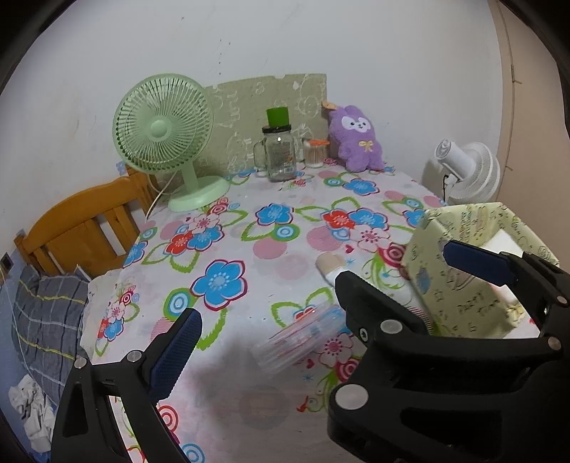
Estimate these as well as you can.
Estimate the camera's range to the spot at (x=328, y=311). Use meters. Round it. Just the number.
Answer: 0.22
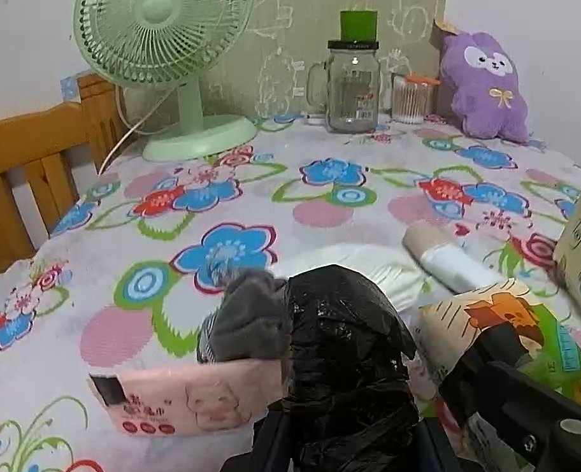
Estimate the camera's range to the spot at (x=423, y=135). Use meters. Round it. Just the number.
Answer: 0.55
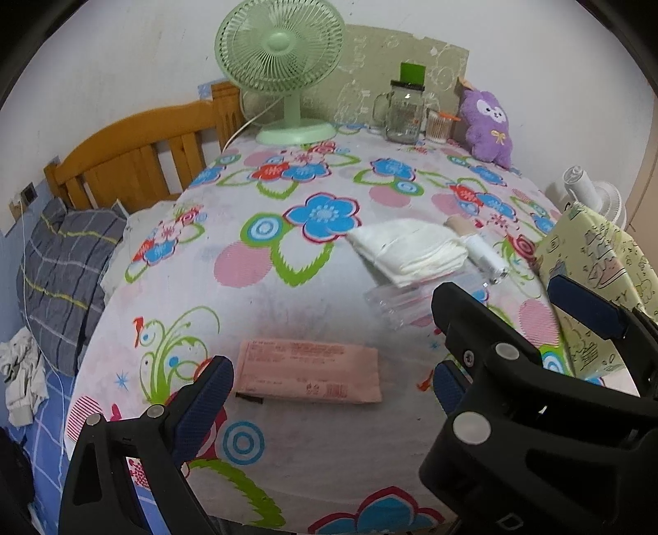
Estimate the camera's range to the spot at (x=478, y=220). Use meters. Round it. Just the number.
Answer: 0.28
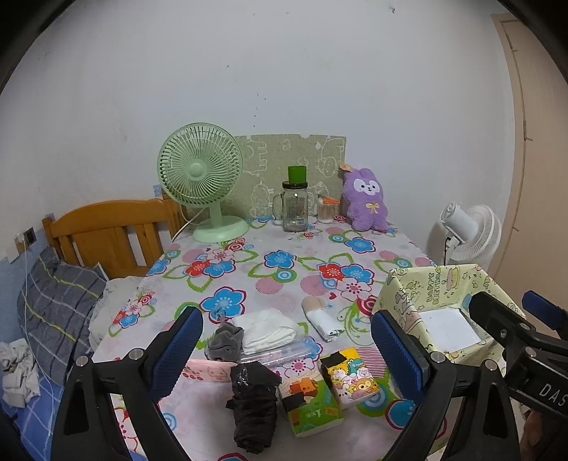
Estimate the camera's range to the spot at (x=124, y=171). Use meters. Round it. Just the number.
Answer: 0.62
